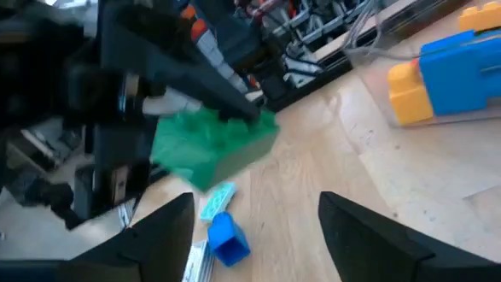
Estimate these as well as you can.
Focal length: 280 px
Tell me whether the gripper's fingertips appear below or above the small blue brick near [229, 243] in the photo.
The gripper's fingertips appear above the small blue brick near [229, 243] in the photo.
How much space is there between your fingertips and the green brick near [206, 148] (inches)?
That's about 1.1 in.
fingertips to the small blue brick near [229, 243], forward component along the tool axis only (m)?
0.145 m more.
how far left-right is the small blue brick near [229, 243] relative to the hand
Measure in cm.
Best guess: 1.1 cm left.
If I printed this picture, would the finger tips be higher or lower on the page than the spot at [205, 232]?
In the picture, the finger tips appear higher than the spot at [205, 232].
